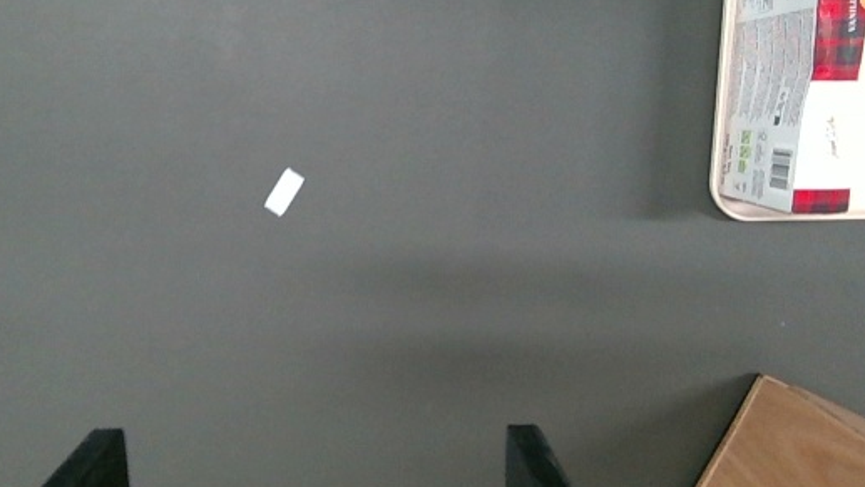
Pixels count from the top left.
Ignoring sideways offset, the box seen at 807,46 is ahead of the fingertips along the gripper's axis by 29 centimeters.
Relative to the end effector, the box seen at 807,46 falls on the right.
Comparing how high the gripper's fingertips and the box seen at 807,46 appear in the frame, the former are lower.
